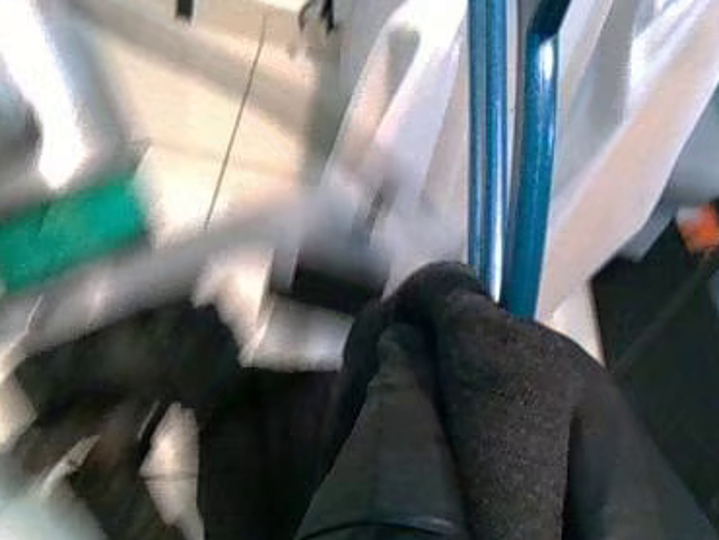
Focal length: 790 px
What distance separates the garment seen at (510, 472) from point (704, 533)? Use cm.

1.9

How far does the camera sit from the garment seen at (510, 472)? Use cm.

6.9

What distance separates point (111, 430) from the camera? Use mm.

236

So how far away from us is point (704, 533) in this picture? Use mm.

69

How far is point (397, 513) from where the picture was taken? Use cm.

6.6

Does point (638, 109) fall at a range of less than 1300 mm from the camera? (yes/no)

Yes

